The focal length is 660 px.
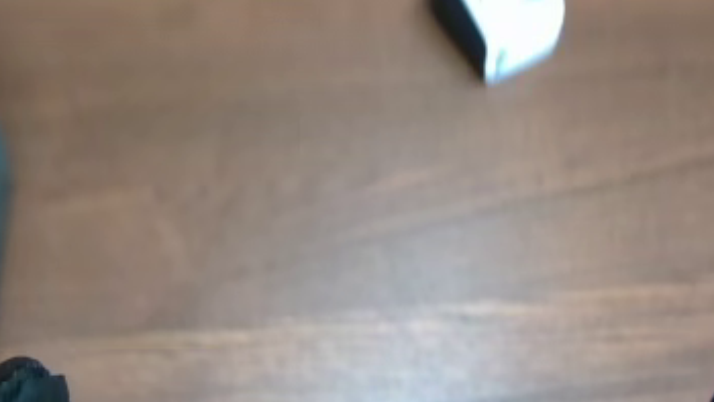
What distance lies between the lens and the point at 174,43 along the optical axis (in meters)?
0.617

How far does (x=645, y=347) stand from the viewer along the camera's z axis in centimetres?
51.7

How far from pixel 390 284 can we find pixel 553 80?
0.262 m

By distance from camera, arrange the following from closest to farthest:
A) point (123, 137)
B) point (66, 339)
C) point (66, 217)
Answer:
point (66, 339) < point (66, 217) < point (123, 137)

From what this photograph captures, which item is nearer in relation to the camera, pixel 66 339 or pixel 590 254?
pixel 66 339

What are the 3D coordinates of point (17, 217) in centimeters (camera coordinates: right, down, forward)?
(-26.9, 1.3, 53.1)

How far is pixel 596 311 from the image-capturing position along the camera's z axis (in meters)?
0.528

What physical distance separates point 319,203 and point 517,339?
0.627 feet

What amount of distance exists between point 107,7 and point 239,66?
0.485ft

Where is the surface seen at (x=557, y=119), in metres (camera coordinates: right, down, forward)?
(0.186, -0.076, 0.607)

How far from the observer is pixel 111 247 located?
0.526 meters

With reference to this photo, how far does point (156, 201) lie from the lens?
54.5 cm

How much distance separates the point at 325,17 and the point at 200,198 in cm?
22.4

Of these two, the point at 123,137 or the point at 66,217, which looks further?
the point at 123,137

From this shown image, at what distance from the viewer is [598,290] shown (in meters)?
0.535

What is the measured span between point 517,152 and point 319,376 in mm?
260

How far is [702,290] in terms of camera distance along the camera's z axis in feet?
1.772

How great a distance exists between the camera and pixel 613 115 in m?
0.613

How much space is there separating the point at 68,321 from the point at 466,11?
0.410 meters

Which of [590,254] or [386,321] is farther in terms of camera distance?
[590,254]

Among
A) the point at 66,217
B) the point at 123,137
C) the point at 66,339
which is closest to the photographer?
the point at 66,339

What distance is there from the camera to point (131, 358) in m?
0.490

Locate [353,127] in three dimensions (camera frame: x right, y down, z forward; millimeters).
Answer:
(-2, -66, 588)
